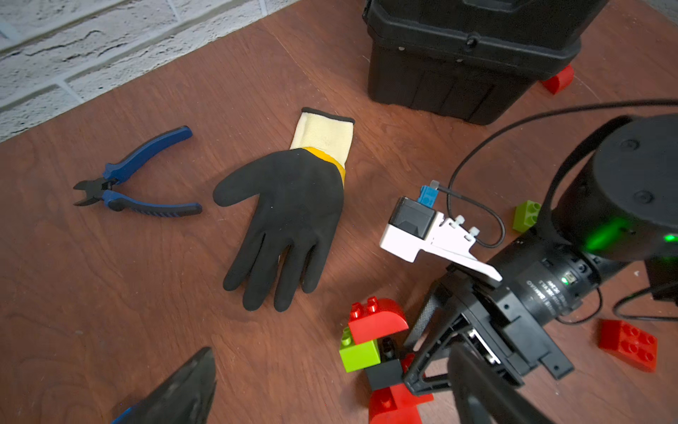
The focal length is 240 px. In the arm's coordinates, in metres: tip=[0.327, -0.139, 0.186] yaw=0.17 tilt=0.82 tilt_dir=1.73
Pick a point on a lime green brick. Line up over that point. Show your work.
Lime green brick: at (358, 355)
Going straight down, the gripper lands at: (332, 326)
Error right in the picture ≈ 0.022 m
Error up in the picture ≈ -0.018 m
Picture right, in the arm's axes = (cos(yaw), sin(yaw)) = (cos(0.17), sin(0.17)) = (0.986, 0.169)
Picture up, in the arm's axes = (-sin(yaw), cos(yaw)) = (-0.169, 0.986)
Move = error right * picture right + error up * picture up = 0.022 * (0.986, 0.169) + (-0.018) * (-0.169, 0.986) = (0.025, -0.014) m
New position = tip + move = (0.327, -0.139) + (0.025, -0.014) = (0.352, -0.153) m
Length of the move = sqrt(0.025^2 + (-0.014)^2) = 0.029 m
Lined up before the move (within 0.02 m)? 0.029 >= 0.02, so no
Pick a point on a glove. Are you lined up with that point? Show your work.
Glove: at (295, 178)
Going straight down, the gripper lands at: (332, 326)
Error right in the picture ≈ -0.046 m
Error up in the picture ≈ 0.157 m
Picture right, in the arm's axes = (cos(yaw), sin(yaw)) = (cos(0.17), sin(0.17)) = (0.986, 0.169)
Picture up, in the arm's axes = (-sin(yaw), cos(yaw)) = (-0.169, 0.986)
Move = error right * picture right + error up * picture up = -0.046 * (0.986, 0.169) + 0.157 * (-0.169, 0.986) = (-0.072, 0.147) m
New position = tip + move = (0.327, -0.139) + (-0.072, 0.147) = (0.255, 0.008) m
Length of the move = sqrt((-0.072)^2 + 0.147^2) = 0.164 m
Lined up (within 0.02 m)? 0.164 >= 0.02, so no
